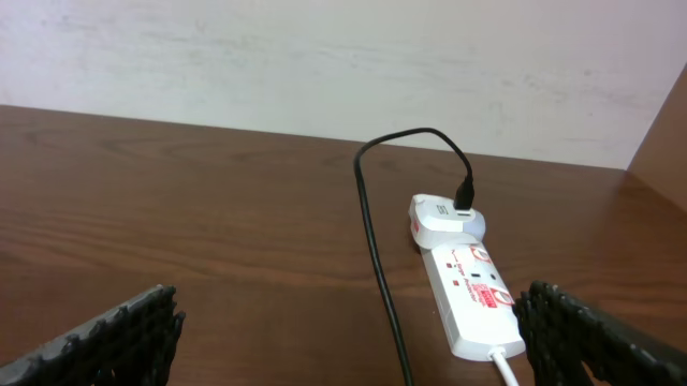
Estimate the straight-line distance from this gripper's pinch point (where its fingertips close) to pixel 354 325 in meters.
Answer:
0.21

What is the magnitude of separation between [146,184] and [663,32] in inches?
31.07

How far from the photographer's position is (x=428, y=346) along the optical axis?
0.923 ft

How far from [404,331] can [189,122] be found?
0.51 metres

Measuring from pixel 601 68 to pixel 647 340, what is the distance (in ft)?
2.18

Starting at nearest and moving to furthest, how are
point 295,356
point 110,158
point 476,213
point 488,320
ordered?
point 295,356, point 488,320, point 476,213, point 110,158

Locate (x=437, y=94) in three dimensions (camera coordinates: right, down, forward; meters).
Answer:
(0.164, -0.163, 0.589)

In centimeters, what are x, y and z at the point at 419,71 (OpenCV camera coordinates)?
(12.9, -19.6, 56.9)

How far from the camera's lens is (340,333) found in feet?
0.92

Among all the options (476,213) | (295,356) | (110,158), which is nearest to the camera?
(295,356)

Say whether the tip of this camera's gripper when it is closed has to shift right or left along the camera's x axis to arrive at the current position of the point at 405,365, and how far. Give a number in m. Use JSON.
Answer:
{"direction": "right", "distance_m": 0.049}

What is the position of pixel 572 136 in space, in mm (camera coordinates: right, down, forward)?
(422, -99, 628)

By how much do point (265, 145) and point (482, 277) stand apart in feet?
1.27

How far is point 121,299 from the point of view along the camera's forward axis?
28.6cm

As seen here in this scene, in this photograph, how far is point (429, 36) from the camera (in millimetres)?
542

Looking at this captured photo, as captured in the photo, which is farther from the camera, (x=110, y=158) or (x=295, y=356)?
(x=110, y=158)

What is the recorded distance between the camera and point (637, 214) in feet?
1.68

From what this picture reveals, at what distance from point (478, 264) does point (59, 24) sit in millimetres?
670

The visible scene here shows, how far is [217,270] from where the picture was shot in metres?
0.32

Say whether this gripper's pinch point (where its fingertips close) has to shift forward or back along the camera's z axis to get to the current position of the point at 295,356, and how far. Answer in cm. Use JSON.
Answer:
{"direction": "forward", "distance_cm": 16.4}

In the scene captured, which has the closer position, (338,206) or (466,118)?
(338,206)

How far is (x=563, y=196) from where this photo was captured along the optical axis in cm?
53.1

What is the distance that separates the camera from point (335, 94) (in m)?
0.59

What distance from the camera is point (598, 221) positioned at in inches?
19.02

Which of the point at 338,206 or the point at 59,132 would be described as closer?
the point at 338,206

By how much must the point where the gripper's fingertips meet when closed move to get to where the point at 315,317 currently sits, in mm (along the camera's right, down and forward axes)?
(-21, 71, 196)

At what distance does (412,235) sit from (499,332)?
0.15 meters
